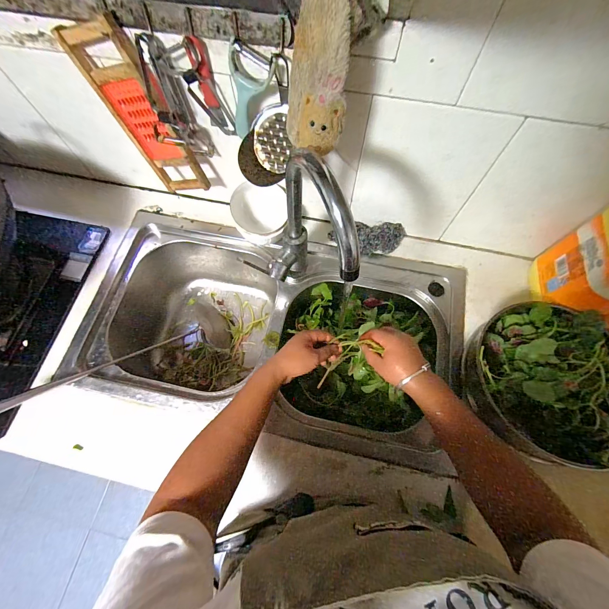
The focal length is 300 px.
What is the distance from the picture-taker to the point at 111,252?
64.2cm

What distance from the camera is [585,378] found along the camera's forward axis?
435mm

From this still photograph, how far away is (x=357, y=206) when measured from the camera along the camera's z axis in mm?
607

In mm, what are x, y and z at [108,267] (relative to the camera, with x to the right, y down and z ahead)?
(-410, -77, 635)

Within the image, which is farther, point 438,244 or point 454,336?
point 438,244

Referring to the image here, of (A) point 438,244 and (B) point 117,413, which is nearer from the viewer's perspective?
(B) point 117,413

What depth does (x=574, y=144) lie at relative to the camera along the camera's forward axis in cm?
40.8

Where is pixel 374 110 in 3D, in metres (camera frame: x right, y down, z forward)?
(0.098, -0.270, 0.422)

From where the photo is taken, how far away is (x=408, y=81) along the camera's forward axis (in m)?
0.382

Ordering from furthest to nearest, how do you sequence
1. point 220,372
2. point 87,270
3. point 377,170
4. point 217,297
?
point 217,297
point 220,372
point 87,270
point 377,170

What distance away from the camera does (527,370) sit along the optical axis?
1.562 feet

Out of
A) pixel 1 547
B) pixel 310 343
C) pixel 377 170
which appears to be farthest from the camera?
pixel 1 547

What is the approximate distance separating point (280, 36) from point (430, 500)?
0.675m

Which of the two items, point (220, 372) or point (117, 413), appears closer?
point (117, 413)

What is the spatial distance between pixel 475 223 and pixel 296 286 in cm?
37.4

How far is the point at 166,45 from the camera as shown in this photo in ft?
1.303

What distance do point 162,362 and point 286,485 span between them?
0.427 m

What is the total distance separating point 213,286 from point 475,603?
0.749 metres

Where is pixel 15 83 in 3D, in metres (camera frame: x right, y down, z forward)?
(-0.477, -0.364, 0.500)

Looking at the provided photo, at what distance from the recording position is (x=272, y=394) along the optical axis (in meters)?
0.422

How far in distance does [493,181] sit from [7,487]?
1835mm

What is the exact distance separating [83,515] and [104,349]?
38.15 inches

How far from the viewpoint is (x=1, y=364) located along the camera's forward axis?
1.871ft
